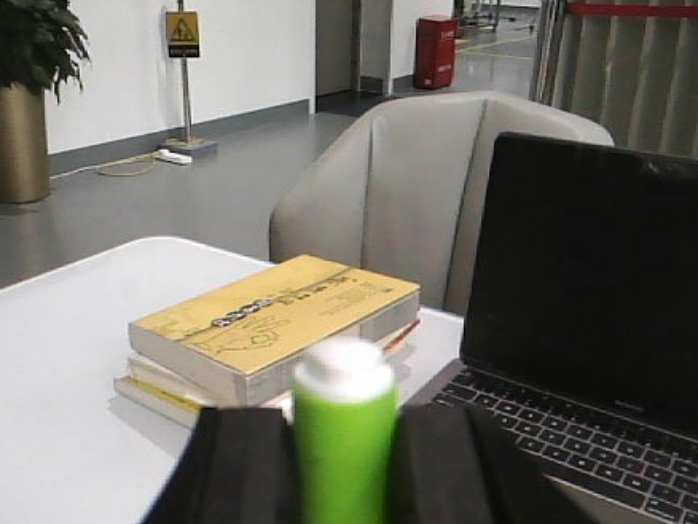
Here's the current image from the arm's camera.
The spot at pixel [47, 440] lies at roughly 59.6 cm from the camera.
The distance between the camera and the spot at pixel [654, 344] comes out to 61.5 cm.
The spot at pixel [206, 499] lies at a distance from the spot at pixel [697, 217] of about 56.5 cm.
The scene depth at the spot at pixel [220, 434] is 10.3 cm.
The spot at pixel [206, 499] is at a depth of 9.0 cm.
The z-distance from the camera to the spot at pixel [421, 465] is 9.8 cm.
